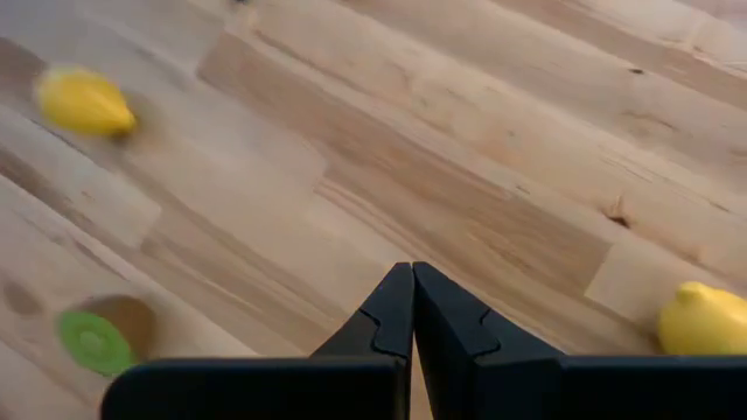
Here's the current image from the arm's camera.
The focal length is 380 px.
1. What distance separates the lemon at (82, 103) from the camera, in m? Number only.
0.24
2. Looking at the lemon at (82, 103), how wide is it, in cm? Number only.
4
